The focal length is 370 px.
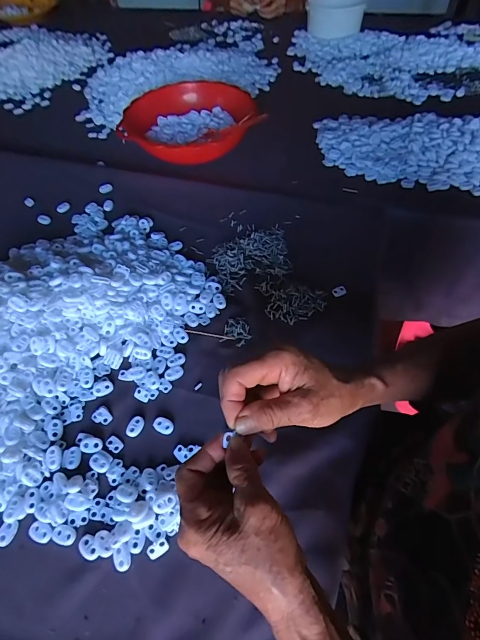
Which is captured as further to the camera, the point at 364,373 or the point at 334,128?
the point at 334,128

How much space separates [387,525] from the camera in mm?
300

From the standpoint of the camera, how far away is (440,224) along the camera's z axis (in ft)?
1.888

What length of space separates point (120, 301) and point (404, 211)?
1.526 ft

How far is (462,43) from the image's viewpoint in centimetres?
88.4

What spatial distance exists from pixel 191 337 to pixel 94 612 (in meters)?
0.276

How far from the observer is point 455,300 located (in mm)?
694

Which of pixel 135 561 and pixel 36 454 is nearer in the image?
pixel 135 561

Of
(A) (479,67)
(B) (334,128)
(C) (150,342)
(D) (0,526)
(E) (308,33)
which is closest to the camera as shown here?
(D) (0,526)

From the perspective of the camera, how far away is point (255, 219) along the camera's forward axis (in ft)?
1.940

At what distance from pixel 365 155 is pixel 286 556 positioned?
658 millimetres

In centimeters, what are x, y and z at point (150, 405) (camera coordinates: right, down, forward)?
(-10.1, 9.6, 41.7)

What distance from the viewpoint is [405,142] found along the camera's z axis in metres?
0.667

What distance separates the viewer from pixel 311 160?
0.697 metres

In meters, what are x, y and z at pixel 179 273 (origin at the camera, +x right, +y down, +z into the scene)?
(-0.084, -0.064, 0.509)

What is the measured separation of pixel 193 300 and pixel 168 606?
323 millimetres

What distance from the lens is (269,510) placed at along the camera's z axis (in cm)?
23.1

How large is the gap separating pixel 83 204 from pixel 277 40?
32.22 inches

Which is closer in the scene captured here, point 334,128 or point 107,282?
point 107,282

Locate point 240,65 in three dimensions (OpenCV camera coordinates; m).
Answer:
(0.001, -0.604, 0.878)

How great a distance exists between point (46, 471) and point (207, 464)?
20.9 cm

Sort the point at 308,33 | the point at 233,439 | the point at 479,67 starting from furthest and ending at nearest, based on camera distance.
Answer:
1. the point at 308,33
2. the point at 479,67
3. the point at 233,439

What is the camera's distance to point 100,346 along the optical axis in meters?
0.446
